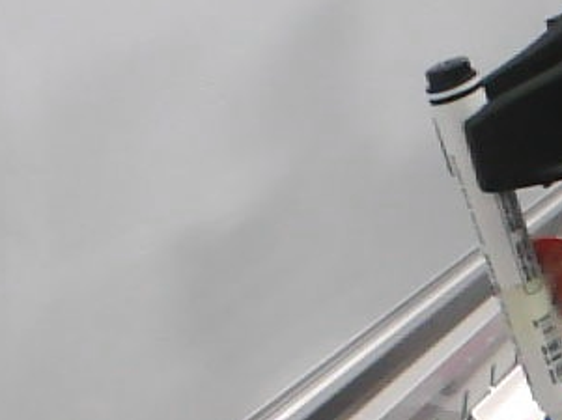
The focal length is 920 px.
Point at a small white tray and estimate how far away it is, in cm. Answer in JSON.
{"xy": [506, 419], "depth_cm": 61.8}
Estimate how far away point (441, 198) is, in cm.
48.9
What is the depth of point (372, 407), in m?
0.49
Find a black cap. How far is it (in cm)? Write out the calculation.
Position in the image: (449, 73)
Endpoints: (428, 82), (472, 65)
Size in the image = sqrt((472 - 428)^2 + (82 - 65)^2) = 47 px
Actual size ≈ 1.2 cm
Depth = focal length * actual size / size in the image = 920 * 1.2 / 47 = 23.5 cm
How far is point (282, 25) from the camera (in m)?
0.34
